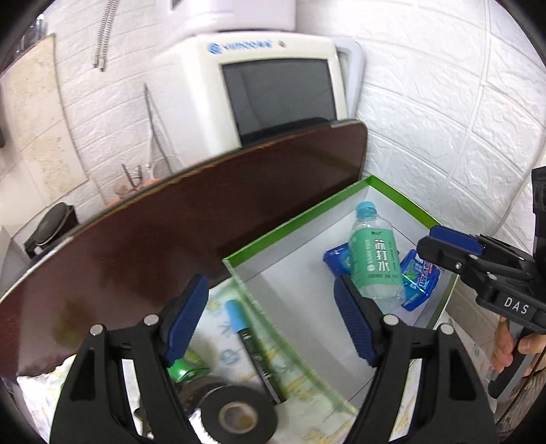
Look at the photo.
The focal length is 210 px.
Prompt: The green can at (184, 371) is how far from the camera in centimetres? No need to be exact. Leave out the unit.
Response: 14

Prompt: Depth check: is the dark table at (171, 232) in front of the green-edged box at (297, 219) from the camera's point of view? True or false?
Response: True.

Prompt: Judge whether the blue-capped marker at (253, 345) lies more than 10cm away from the camera. True or false?
Response: True.

Prompt: Point (152, 216) or point (360, 334), farther from camera?
Response: point (152, 216)

Prompt: what is distance of point (165, 319) to the camera
Answer in centimetres. No need to be exact. Leave out the unit.
Response: 8

Prompt: Estimate how far from the lens point (189, 226) is. Answer in centimetres. No need to be exact. Leave out the unit.
Response: 17

